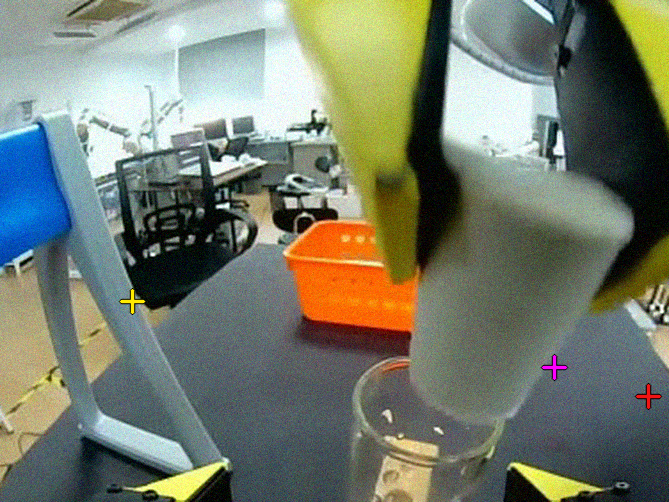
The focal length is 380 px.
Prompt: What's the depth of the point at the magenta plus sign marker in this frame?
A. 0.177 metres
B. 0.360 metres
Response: B

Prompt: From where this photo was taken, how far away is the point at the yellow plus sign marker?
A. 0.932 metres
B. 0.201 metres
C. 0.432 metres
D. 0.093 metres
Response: B

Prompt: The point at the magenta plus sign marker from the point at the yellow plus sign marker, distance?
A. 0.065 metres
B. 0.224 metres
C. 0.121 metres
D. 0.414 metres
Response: D

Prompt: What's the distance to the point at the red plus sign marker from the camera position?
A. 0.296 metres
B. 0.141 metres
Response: A

